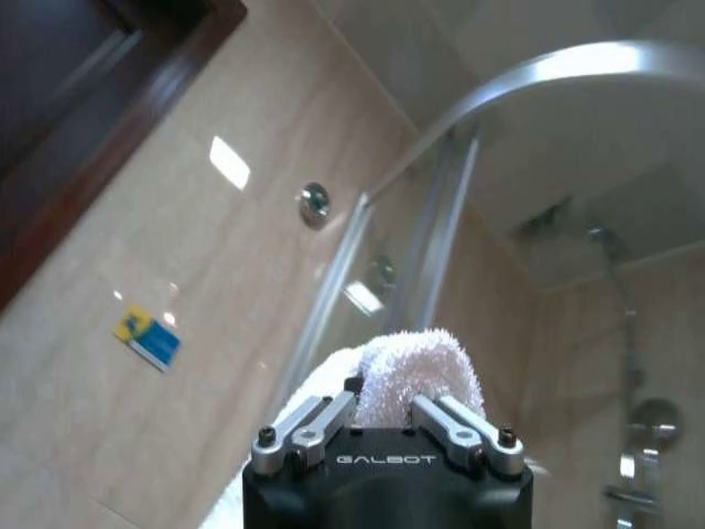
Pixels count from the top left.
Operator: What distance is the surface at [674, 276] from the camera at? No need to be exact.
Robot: Around 1.05 m
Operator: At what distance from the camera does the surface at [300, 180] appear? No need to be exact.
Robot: Around 1.01 m
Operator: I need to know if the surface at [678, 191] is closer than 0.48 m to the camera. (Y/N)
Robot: N
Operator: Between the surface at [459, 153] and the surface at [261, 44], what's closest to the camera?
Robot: The surface at [459, 153]
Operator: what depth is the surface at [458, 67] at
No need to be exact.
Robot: Around 1.06 m
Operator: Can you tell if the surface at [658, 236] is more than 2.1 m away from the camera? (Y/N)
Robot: N
